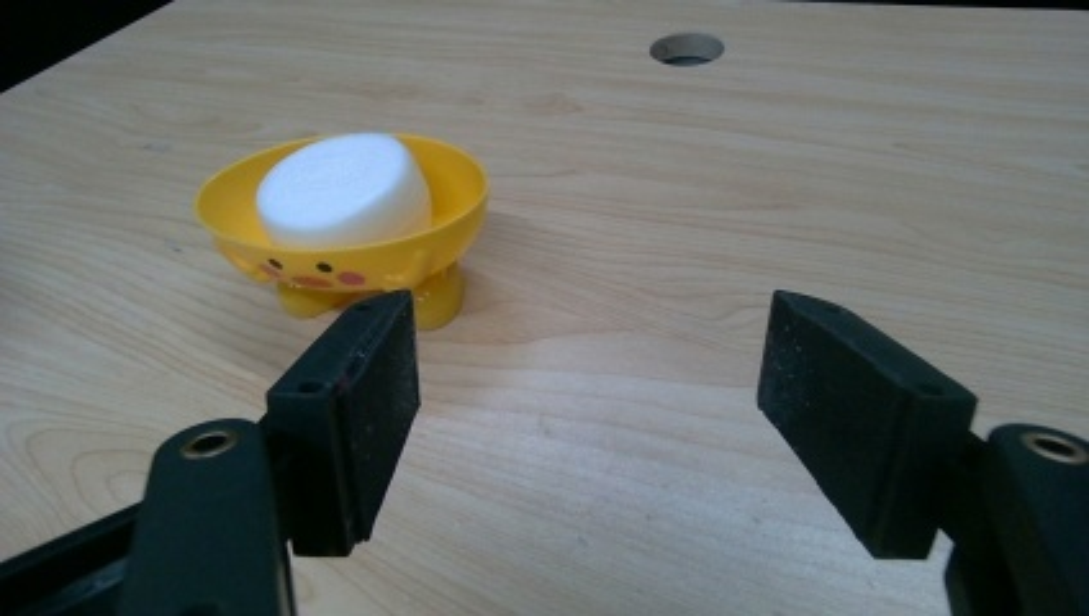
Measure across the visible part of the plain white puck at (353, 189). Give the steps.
Physical span ≈ 6.4 cm
Edge pixels: (258, 211), (423, 174)
Span in the image = sqrt((423 - 258)^2 + (211 - 174)^2) = 169 px
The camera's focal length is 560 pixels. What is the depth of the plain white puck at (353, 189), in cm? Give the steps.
Distance = focal length * physical span / span in the image = 560 * 6.4 / 169 = 21.2 cm
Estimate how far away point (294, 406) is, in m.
0.068
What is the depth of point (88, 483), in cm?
21.2
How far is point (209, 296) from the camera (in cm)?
27.4
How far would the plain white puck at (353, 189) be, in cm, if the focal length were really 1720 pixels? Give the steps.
Distance = focal length * physical span / span in the image = 1720 * 6.4 / 169 = 65.1 cm
